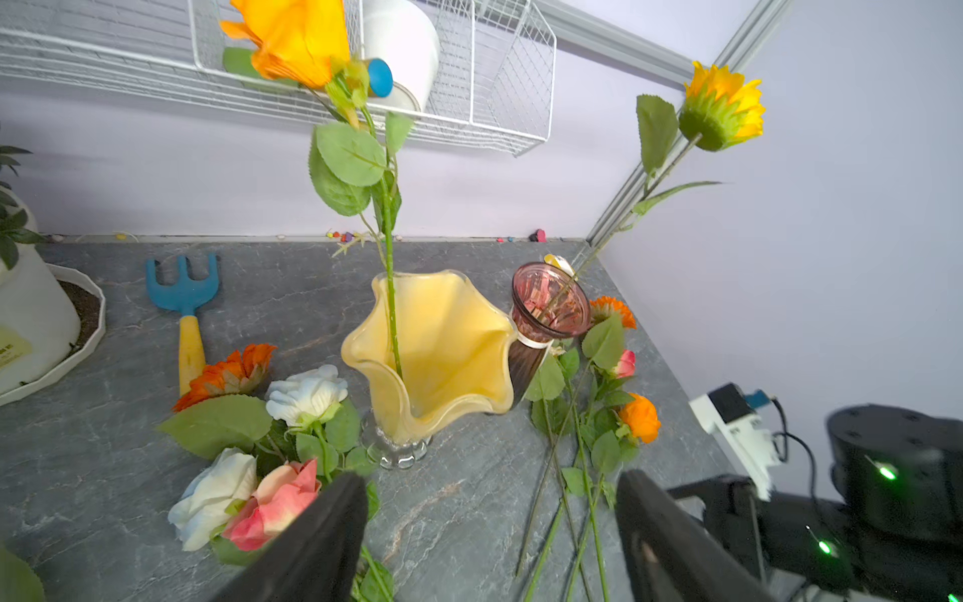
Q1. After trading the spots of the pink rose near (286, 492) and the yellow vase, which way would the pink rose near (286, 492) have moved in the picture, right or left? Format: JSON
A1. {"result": "right"}

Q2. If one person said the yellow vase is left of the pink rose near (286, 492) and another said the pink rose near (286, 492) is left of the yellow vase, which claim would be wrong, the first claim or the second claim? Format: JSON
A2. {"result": "the first claim"}

